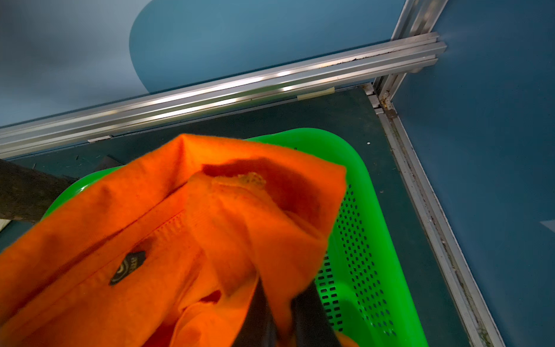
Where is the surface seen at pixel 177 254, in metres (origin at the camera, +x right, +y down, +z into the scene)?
(-0.064, 0.048, 0.129)

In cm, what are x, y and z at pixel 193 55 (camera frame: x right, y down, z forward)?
(-12.0, -15.7, 27.9)

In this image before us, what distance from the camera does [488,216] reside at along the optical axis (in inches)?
10.01

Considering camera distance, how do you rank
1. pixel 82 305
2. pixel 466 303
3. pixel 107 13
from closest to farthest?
pixel 82 305 < pixel 107 13 < pixel 466 303

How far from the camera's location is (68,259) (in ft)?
0.330

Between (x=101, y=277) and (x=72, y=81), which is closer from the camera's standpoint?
(x=101, y=277)

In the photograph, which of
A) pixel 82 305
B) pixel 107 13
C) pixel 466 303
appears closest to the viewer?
pixel 82 305

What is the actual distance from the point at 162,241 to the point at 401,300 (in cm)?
18.5

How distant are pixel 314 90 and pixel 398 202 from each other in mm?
204

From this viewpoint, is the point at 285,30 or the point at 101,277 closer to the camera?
the point at 101,277

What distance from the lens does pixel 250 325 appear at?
2.47 inches

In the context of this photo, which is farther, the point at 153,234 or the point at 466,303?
the point at 466,303

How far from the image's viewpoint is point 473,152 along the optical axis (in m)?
0.254

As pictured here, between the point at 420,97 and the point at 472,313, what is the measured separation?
0.291 metres

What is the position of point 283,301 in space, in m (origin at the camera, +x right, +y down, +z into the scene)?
(0.002, 0.039, 0.067)

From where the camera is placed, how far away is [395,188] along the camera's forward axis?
0.986 feet

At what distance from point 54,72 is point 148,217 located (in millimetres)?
313

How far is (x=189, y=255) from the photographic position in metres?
0.133

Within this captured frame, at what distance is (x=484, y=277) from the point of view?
10.92 inches

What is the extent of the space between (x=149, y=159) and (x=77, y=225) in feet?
0.146

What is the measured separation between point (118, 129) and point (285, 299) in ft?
1.291

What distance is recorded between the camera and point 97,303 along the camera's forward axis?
0.111 meters

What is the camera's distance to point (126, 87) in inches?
12.05
